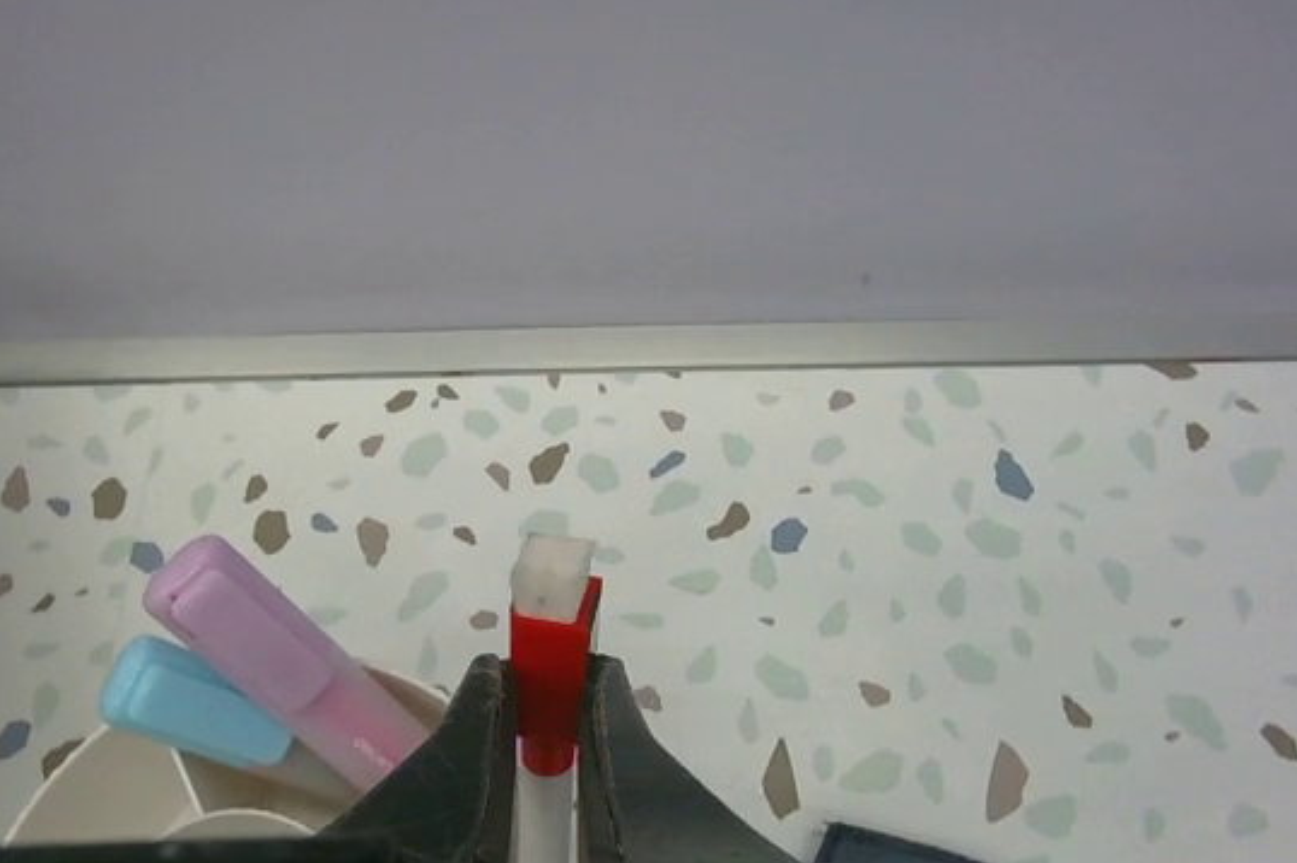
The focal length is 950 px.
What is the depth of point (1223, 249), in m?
0.370
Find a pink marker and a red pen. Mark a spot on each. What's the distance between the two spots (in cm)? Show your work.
Pink marker: pixel (208, 591), depth ≈ 21.0 cm
Red pen: pixel (555, 596), depth ≈ 13.3 cm
Gap in the image plane ≈ 7.7 cm
Depth gap = 21.0 - 13.3 = 7.7 cm
Total distance = sqrt(gap in the image plane^2 + depth gap^2) = sqrt(7.7^2 + 7.7^2) = 10.9 cm
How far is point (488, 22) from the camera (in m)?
0.285
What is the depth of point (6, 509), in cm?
38.0
